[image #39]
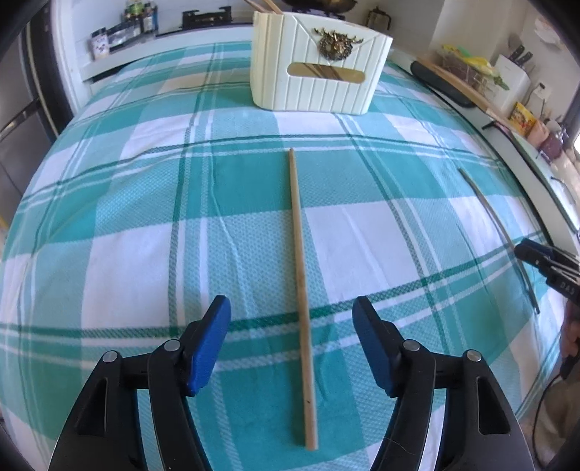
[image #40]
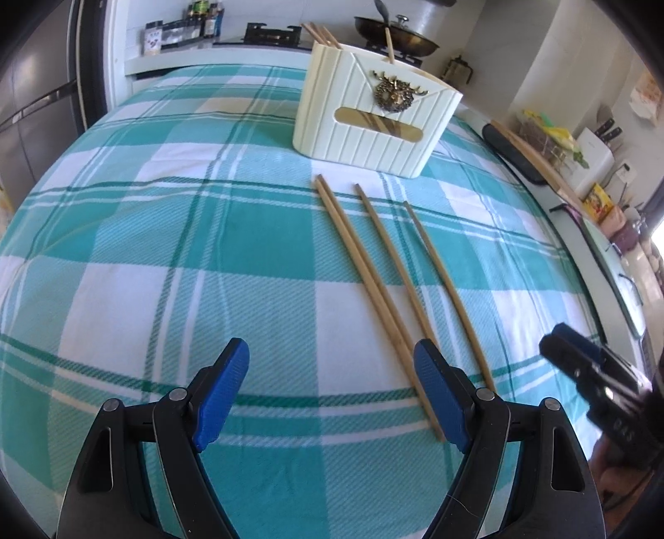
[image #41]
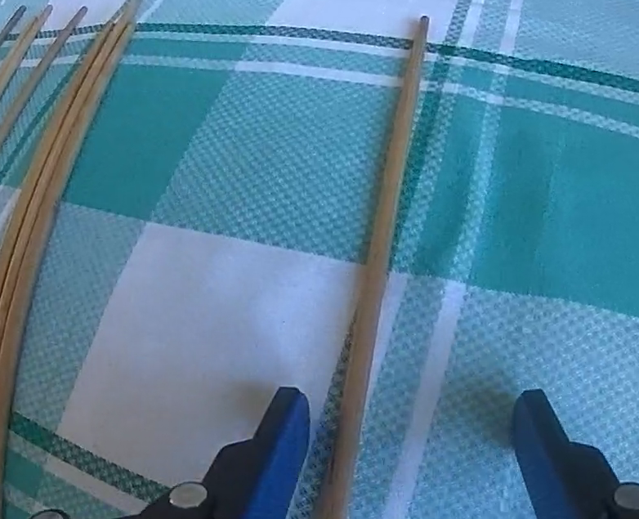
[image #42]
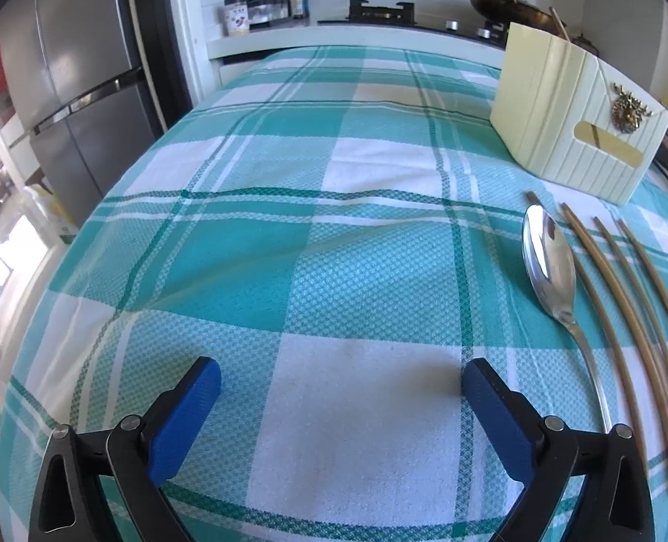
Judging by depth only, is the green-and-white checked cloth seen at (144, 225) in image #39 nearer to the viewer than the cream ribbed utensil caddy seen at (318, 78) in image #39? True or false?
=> True
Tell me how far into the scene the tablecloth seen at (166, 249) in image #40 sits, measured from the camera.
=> 15.4cm from the camera.
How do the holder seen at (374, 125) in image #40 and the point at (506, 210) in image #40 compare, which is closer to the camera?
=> Looks like the holder seen at (374, 125) in image #40.
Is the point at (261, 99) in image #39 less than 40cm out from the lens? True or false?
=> True
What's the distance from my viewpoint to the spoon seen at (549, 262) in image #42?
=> The spoon seen at (549, 262) in image #42 sits about 11.8cm away.
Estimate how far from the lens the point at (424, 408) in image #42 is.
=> Around 9.9cm.
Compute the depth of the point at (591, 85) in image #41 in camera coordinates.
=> The depth is 15.9cm.
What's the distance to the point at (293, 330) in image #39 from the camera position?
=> 12.6cm, roughly.
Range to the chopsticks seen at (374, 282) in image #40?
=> About 17.8cm from the camera.
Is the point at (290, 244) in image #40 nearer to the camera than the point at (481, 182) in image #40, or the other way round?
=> Going with the point at (290, 244) in image #40.
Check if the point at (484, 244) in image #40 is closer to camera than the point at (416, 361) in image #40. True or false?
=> False
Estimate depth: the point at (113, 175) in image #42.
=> Approximately 75.0cm.
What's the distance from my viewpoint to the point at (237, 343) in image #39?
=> The depth is 11.7cm.
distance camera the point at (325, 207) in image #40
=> The camera is 21.5cm from the point at (325, 207) in image #40.
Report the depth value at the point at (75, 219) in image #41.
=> Maybe 16.9cm.
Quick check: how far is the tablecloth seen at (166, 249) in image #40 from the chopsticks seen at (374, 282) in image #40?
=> About 15.0cm apart.
